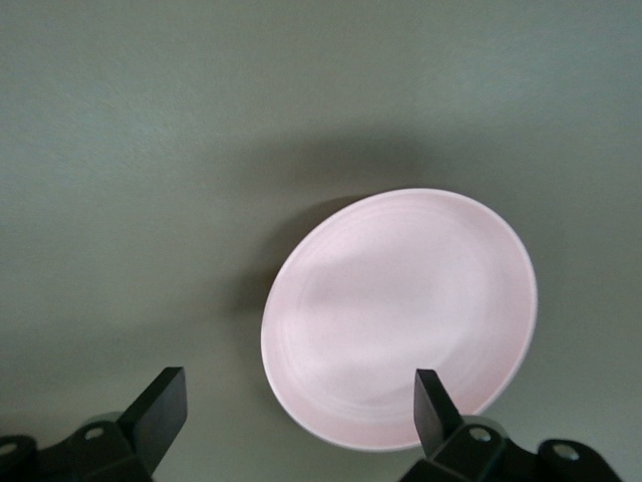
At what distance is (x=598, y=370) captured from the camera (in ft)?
1.161

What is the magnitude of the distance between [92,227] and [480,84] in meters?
0.278

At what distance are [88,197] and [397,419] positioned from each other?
0.914 ft

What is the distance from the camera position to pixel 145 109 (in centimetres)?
23.7

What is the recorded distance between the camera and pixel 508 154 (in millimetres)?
287

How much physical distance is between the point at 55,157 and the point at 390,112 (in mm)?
214

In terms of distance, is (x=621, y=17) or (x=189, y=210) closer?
(x=189, y=210)

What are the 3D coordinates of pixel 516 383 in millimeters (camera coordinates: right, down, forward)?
(170, 122, 341)

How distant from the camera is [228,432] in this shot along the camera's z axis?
30.3 cm

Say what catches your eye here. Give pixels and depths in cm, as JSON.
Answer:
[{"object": "pink plate", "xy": [399, 317], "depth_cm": 30.1}]

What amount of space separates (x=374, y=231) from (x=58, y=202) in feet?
0.677

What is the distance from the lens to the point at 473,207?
258 mm

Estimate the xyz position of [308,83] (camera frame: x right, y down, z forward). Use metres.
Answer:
(-0.010, -0.104, 0.250)

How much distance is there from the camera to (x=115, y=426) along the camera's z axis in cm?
11.0

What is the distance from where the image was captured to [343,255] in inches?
10.97

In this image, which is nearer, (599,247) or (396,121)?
(396,121)

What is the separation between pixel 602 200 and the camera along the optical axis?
0.311m

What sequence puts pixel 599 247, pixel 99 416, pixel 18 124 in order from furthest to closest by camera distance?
pixel 599 247
pixel 99 416
pixel 18 124
